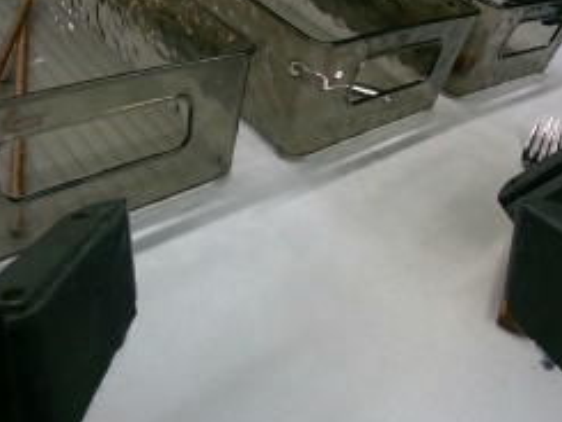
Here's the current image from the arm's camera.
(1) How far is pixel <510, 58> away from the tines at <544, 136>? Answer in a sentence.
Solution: A straight line from pixel <510, 58> to the tines at <544, 136> would be 3.0 inches long.
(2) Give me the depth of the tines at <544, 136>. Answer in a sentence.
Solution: From where the picture was taken, the tines at <544, 136> is about 14.4 inches away.
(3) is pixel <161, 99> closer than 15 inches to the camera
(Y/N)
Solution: Y
